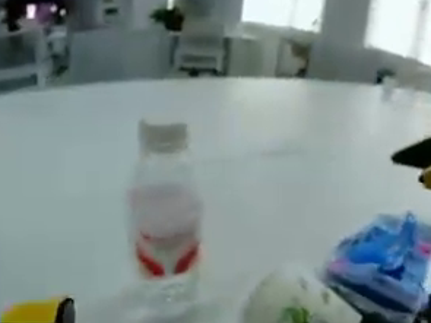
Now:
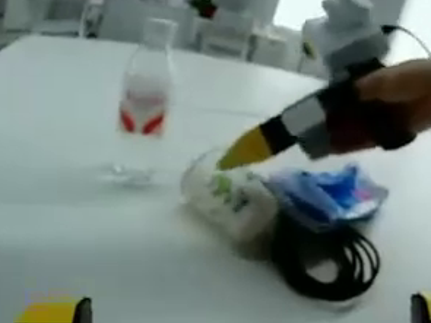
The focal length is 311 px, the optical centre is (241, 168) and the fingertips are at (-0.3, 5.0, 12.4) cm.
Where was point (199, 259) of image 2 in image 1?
out of view
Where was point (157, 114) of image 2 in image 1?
[188, 248]
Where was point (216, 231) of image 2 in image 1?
out of view
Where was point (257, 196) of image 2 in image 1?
[340, 320]
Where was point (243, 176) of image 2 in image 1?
[317, 297]
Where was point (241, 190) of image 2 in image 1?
[322, 320]
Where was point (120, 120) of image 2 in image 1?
[141, 266]
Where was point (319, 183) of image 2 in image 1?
[389, 269]
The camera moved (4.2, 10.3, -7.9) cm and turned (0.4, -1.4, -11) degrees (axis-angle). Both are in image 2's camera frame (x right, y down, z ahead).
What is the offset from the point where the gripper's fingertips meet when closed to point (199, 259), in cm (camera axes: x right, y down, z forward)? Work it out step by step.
In image 1: out of view, so can't triangulate
Depth by eye ≈ 27.0 cm
Right of the camera ≈ -3.8 cm
Down from the camera ≈ 8.2 cm
From the fingertips = (right, down, depth) − fingertips = (-3.8, 8.2, 27.0) − (-0.3, 5.0, 12.4) = (-3.5, 3.2, 14.6) cm
Would closing now pinch that exact spot? no
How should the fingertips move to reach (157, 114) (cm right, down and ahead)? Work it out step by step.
In image 1: (188, 248)
Lens distortion: small
With the camera's turn undone = (188, 248) rotated by (-0.4, 1.4, 11) degrees = (181, 239)
Shift in y = 239 − 114 = 125 px
Pixels from centre = 239 − 168 = 71 px
Depth = (focal length × move down − pixels from centre × move ahead) ÷ shift = (311 × 10.3 − 71 × (-7.9)) ÷ 125 = (3203.3 − (-560.9)) ÷ 125 = 3764.2 ÷ 125 = 30.1 cm
Right of the camera ≈ -8.4 cm
Down from the camera ≈ -5.3 cm
From the fingertips = (right, down, depth) − fingertips = (-8.4, -5.3, 30.1) − (-0.3, 5.0, 12.4) = (-8.1, -10.3, 17.7) cm
Would closing now pinch that exact spot? no
